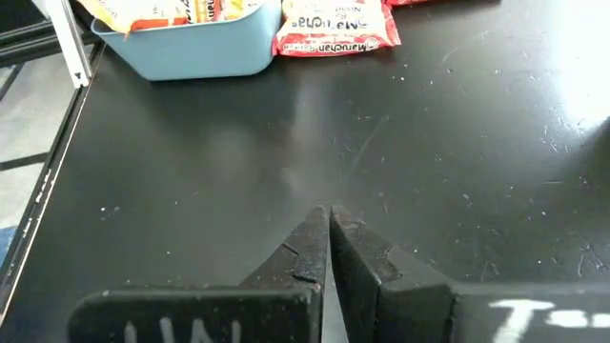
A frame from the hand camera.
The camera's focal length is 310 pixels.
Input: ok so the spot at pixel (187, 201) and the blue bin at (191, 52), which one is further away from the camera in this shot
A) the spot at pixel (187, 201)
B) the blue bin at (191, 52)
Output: B)
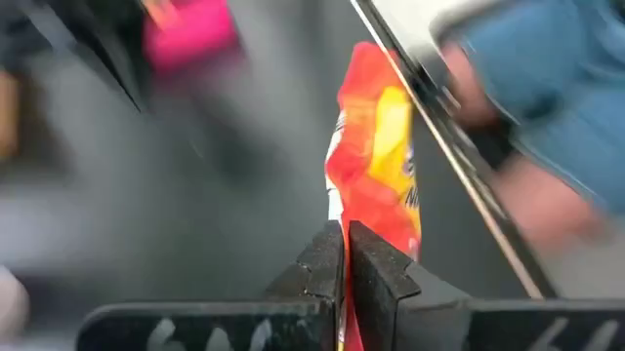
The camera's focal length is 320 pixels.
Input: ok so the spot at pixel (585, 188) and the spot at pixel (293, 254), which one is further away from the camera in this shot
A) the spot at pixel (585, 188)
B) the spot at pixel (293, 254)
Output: A)
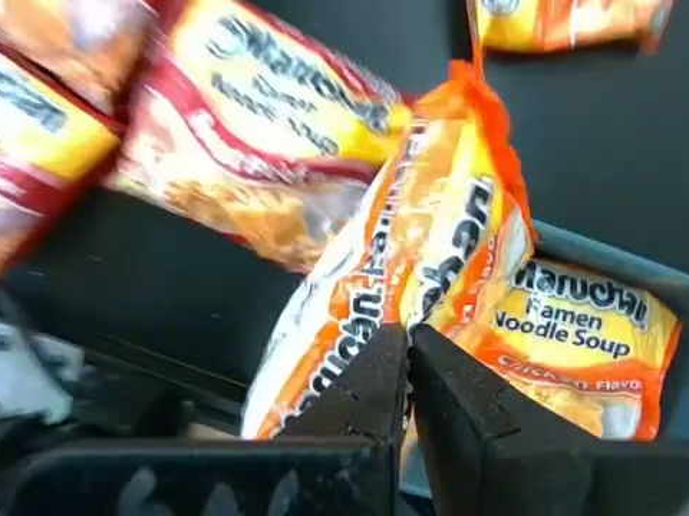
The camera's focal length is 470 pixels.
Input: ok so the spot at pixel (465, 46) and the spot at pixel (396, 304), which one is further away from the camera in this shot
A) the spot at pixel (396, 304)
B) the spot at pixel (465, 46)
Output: B)
